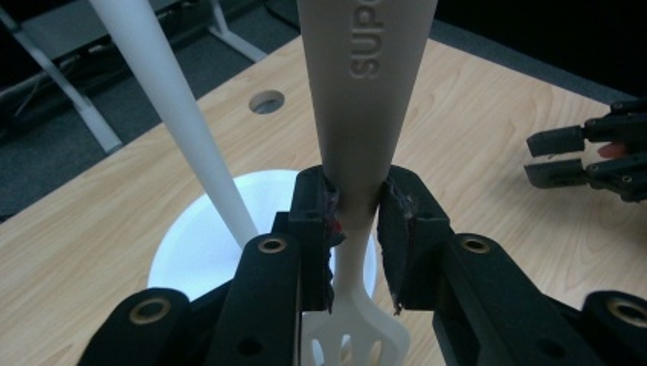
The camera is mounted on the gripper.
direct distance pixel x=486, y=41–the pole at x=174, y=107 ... 152.5cm
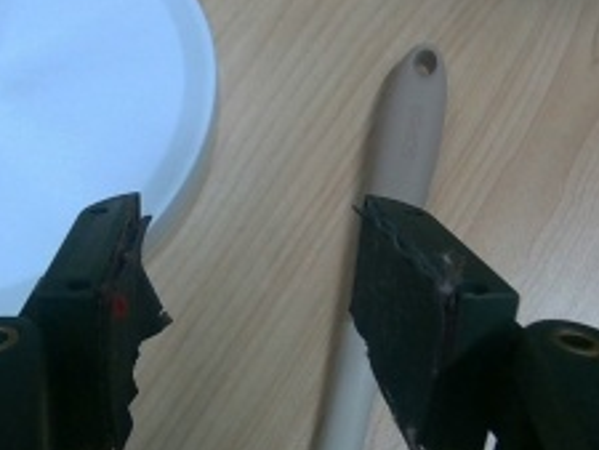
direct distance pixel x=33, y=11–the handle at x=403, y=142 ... 17.0cm
